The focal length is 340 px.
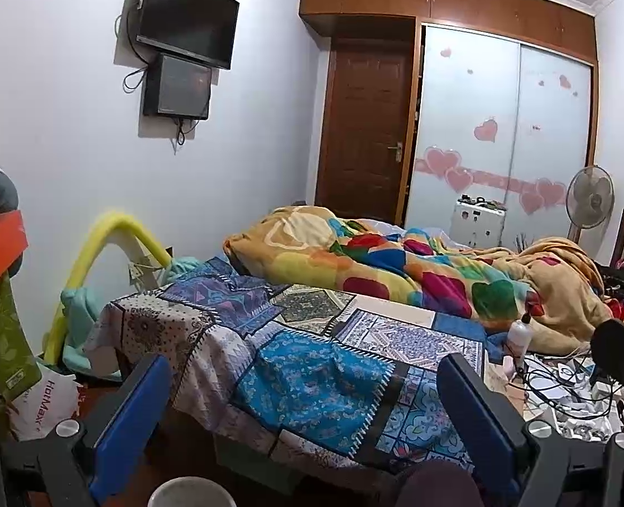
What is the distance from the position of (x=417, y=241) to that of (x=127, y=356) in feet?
3.920

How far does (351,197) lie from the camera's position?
3339 mm

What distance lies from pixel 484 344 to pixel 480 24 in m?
2.541

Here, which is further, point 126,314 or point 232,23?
point 232,23

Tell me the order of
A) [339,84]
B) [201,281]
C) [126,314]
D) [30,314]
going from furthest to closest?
[339,84]
[30,314]
[201,281]
[126,314]

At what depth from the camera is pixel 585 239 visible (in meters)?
2.073

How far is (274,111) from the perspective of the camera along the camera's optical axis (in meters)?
2.471

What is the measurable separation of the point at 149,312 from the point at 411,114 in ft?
7.782

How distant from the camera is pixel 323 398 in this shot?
1.946 feet

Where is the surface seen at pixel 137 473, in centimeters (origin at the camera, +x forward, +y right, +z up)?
(72.3, -48.9, -61.5)

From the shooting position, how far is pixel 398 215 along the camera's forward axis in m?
2.638

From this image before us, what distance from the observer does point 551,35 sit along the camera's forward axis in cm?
179.1

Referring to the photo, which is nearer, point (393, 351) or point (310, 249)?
point (393, 351)

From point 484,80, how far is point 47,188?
9.120 feet

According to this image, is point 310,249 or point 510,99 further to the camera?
point 510,99

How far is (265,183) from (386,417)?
2263mm

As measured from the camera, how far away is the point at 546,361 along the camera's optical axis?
792mm

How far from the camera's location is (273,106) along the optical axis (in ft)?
7.991

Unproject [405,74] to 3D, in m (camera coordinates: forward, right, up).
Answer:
(2.844, 0.888, 1.695)

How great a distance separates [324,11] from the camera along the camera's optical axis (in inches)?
92.66

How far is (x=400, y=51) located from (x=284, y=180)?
1.704m

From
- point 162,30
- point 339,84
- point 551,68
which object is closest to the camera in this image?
point 162,30

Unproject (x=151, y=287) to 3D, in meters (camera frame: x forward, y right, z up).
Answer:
(1.527, -0.776, -0.161)
